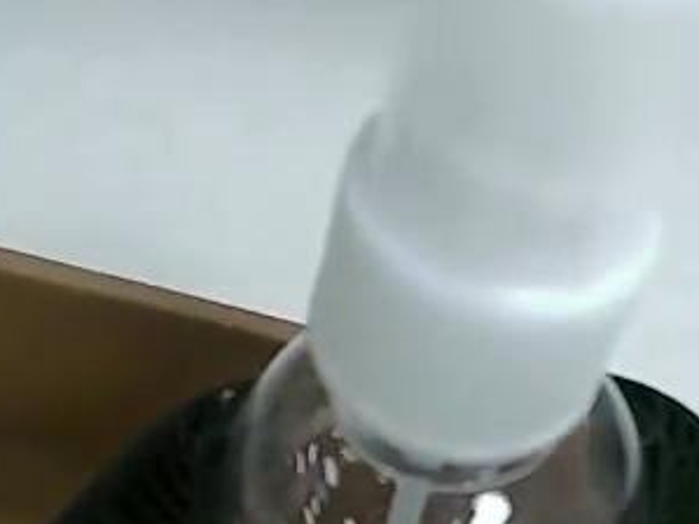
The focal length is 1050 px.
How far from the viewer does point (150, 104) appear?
0.774ft

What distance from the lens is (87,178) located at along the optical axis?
22.1 centimetres

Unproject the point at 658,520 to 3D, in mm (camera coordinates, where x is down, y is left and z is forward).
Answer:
(26, -31, 102)

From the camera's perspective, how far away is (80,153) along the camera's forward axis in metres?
0.226

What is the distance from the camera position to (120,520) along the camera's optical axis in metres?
0.105

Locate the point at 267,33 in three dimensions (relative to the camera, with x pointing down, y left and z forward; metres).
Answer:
(-0.054, 0.019, 0.255)

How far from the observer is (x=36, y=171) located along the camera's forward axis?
22.2 cm

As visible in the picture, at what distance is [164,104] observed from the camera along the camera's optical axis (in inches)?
9.30

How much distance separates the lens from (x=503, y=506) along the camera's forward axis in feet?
0.340

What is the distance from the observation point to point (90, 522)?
10.4cm

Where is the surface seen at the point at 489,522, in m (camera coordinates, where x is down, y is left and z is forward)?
(0.026, -0.014, 0.104)

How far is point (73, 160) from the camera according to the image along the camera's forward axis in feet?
0.736

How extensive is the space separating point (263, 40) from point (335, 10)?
0.022 metres
